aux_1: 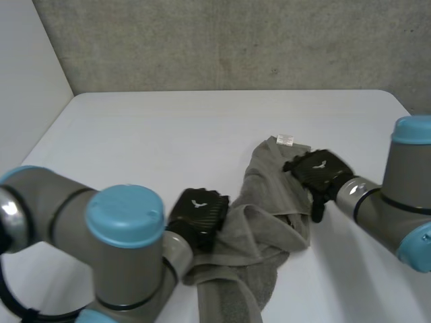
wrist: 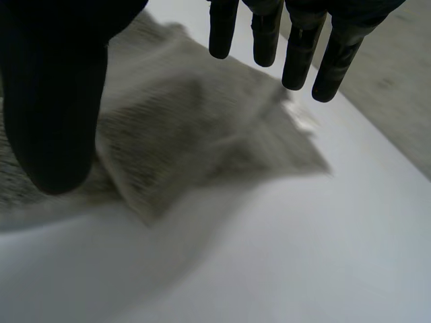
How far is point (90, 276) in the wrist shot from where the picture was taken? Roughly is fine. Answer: 211 mm
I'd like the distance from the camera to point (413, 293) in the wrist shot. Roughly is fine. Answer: 345 mm
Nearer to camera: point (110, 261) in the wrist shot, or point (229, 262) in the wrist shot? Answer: point (110, 261) in the wrist shot
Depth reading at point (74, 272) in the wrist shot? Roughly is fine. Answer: 207 mm
